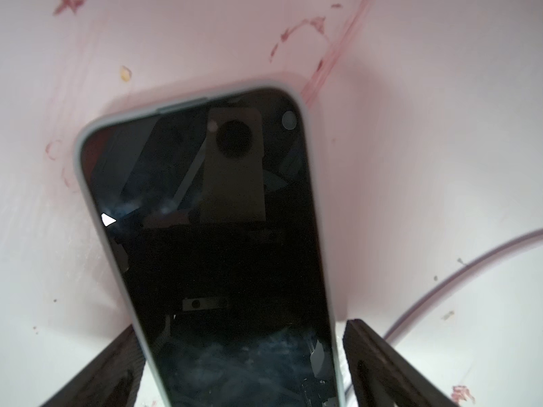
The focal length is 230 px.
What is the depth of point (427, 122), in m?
0.084
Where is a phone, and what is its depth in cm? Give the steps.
Pixel: (193, 171)
Endpoints: (114, 268), (319, 241)
Size in pixels = sqrt((319 - 114)^2 + (268 - 241)^2) = 207 px
Physical size: about 8.1 cm
Depth = focal length * physical size / size in pixels = 230 * 8.1 / 207 = 9.0 cm
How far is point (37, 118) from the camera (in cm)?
7.6
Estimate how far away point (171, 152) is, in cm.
8.1
